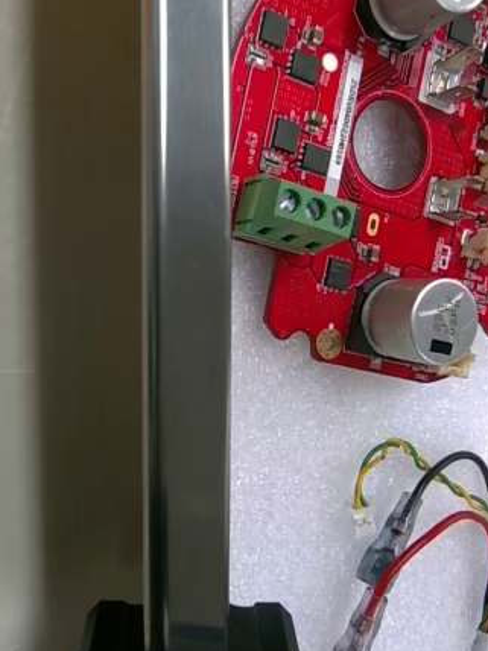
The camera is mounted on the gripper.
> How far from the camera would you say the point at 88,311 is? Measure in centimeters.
10.6 cm
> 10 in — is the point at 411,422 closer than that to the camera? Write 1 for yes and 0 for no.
1
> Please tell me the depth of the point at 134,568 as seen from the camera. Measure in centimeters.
11.6 cm
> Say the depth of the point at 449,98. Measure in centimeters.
14.0 cm
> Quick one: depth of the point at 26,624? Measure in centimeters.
10.5 cm
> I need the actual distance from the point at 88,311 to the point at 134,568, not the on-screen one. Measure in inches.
2.0 in
